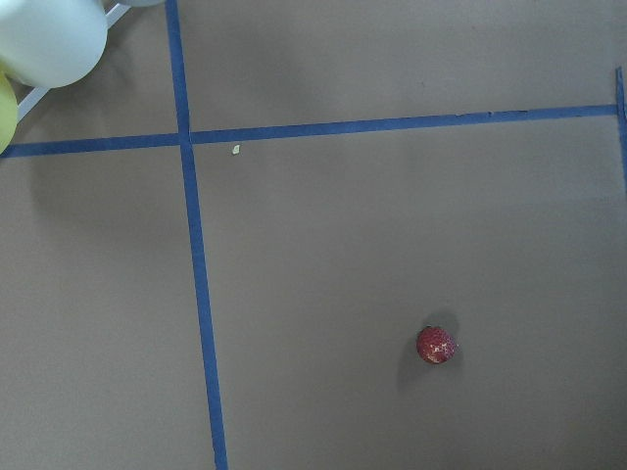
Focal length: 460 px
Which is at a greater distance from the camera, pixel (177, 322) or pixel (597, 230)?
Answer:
Pixel (597, 230), it's more distant.
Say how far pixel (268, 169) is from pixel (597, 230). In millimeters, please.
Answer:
Estimated: 309 millimeters.
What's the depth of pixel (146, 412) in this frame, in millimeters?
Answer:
358 millimeters from the camera.
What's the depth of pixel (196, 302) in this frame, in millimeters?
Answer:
Roughly 365 millimeters from the viewpoint.
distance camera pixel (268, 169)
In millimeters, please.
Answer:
375 millimeters from the camera.
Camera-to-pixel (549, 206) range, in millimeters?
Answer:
Looks like 416 millimeters.
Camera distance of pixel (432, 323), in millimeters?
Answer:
I'd estimate 397 millimeters.
